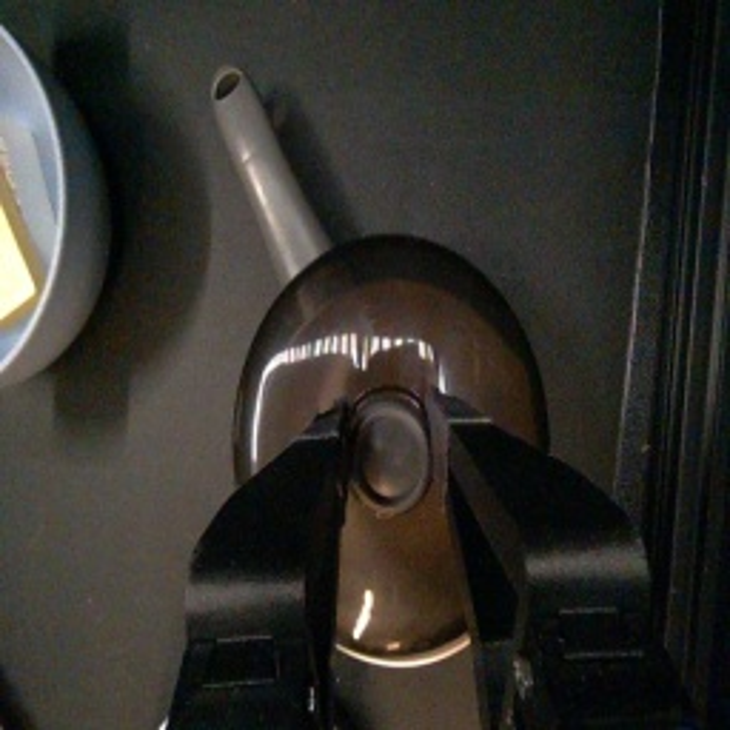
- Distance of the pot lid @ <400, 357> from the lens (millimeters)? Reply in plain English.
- The distance from the camera to the pot lid @ <400, 357> comes out to 150 mm.
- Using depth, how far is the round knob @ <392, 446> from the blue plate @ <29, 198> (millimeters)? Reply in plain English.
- The segment joining the round knob @ <392, 446> and the blue plate @ <29, 198> has a length of 205 mm.
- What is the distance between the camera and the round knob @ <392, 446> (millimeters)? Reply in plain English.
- The estimated depth of the round knob @ <392, 446> from the camera is 130 mm.
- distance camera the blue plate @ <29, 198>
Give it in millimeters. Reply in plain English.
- The estimated depth of the blue plate @ <29, 198> from the camera is 214 mm.
